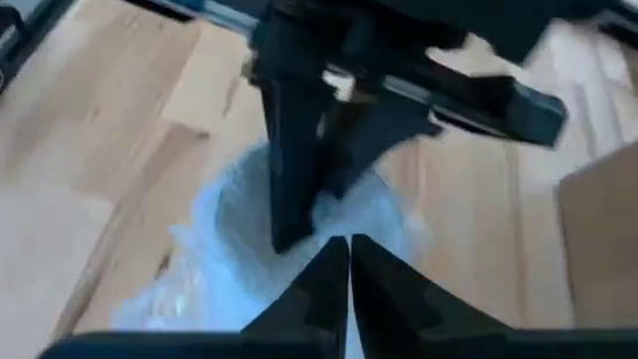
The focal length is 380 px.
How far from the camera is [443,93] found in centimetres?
14.6

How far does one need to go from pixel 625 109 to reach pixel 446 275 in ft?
1.278

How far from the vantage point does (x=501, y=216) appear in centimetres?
34.0

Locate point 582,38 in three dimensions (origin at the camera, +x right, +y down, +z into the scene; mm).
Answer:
(373, -200, 544)

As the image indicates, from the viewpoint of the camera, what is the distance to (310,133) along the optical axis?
0.142 meters

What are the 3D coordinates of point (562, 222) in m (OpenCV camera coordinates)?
(0.230, 0.041, 0.357)

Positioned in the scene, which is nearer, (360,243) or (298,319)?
(298,319)

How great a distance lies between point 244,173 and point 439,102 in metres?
0.085

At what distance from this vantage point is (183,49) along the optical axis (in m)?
0.324

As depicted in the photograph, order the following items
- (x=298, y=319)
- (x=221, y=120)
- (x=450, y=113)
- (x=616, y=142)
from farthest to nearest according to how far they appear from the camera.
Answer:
(x=616, y=142) > (x=221, y=120) > (x=450, y=113) > (x=298, y=319)

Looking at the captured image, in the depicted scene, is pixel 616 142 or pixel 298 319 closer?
pixel 298 319

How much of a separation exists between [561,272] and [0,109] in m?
0.446

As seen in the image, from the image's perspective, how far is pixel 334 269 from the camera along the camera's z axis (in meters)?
0.081

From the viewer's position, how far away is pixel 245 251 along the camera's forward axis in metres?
0.154

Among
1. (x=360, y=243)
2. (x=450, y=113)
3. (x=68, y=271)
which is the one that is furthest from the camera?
(x=68, y=271)

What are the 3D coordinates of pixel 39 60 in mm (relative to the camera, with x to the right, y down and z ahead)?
(-204, -87, 277)

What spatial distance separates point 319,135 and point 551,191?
32.6 centimetres

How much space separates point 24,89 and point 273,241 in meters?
0.231

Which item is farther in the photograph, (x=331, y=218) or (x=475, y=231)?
(x=475, y=231)

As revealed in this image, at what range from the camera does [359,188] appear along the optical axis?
0.169 metres

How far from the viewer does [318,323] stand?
60 millimetres

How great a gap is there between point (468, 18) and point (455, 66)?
0.337m

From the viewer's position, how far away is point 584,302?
0.299m
